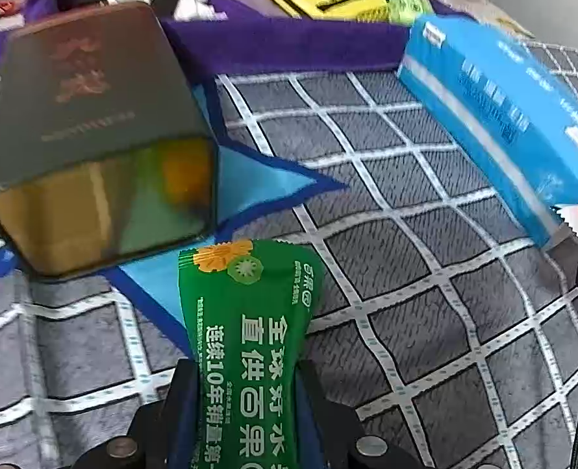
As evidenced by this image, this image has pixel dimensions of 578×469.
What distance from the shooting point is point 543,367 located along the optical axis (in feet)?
0.510

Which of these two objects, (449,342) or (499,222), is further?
(499,222)

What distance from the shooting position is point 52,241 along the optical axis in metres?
0.124

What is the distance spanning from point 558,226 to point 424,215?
77mm

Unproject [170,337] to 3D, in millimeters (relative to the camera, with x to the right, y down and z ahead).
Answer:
(-43, 38, 138)

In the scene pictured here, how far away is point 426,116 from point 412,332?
158 millimetres

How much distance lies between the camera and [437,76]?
0.231 meters

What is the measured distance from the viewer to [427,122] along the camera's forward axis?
0.802ft

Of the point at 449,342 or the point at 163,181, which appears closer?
the point at 163,181

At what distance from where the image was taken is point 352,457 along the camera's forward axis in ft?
0.237

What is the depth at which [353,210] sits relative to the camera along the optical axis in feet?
0.610

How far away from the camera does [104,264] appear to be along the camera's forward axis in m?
0.151

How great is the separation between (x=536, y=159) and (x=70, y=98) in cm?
21.5

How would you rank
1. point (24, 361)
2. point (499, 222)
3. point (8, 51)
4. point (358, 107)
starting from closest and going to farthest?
point (24, 361), point (8, 51), point (499, 222), point (358, 107)

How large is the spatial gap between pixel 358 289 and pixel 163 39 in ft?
0.440

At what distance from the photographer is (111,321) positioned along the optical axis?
0.454ft

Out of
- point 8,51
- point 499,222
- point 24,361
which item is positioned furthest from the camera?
point 499,222

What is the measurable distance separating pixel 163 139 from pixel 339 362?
0.099 metres

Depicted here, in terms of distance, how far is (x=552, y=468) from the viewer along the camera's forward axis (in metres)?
0.129

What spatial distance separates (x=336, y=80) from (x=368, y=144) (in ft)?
0.209

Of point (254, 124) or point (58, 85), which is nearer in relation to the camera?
point (58, 85)

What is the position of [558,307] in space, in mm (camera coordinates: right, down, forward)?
(147, 35, 177)

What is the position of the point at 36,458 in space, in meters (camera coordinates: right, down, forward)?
(-0.081, 0.073, 0.095)
